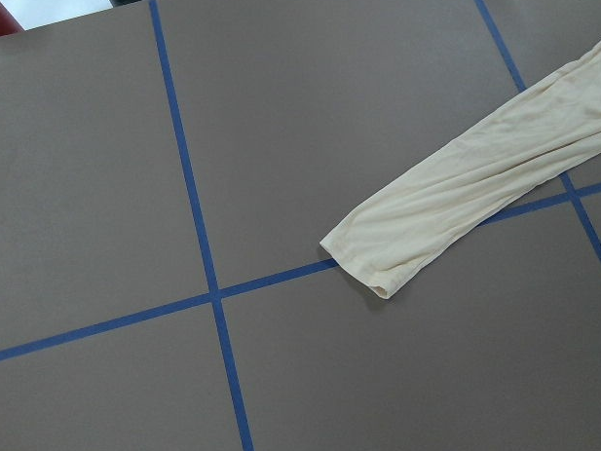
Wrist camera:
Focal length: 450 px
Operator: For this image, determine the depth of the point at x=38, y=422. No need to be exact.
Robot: Looks like 0.45m.
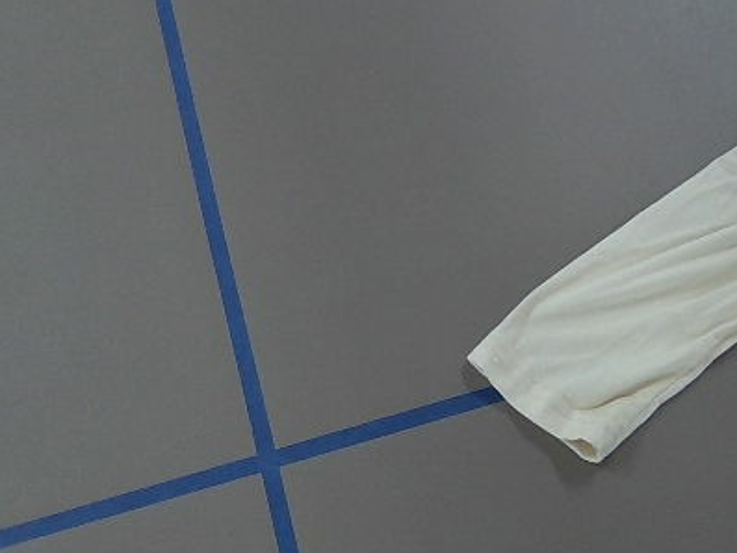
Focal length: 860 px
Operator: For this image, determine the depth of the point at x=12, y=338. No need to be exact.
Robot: Looks like 0.52m.
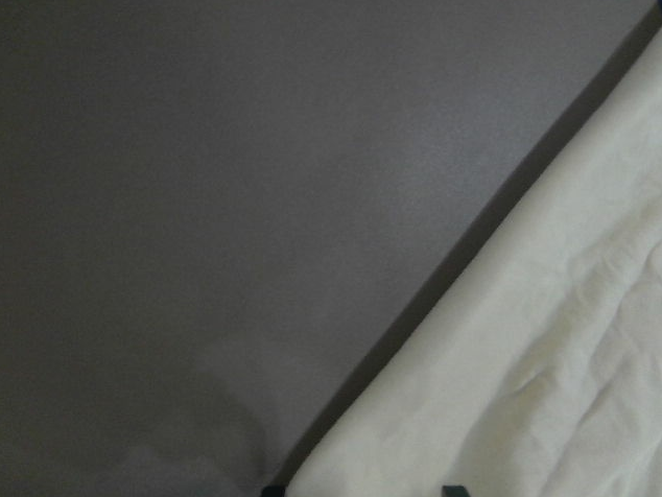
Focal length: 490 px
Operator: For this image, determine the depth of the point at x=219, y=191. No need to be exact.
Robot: Looks like 0.15m.
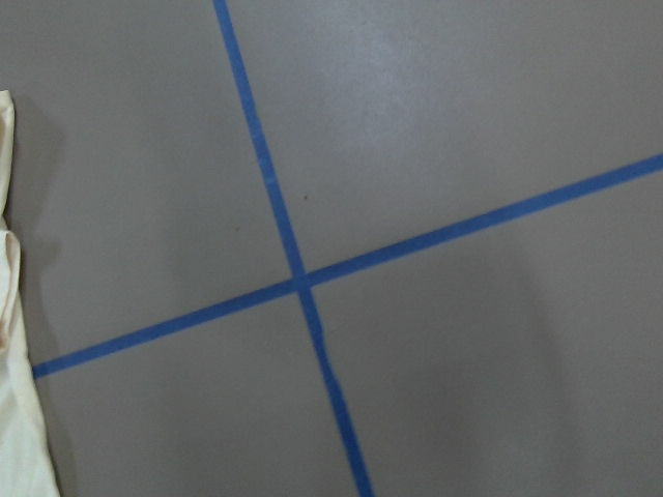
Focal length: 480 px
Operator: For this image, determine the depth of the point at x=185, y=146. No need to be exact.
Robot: Looks like 0.36m.
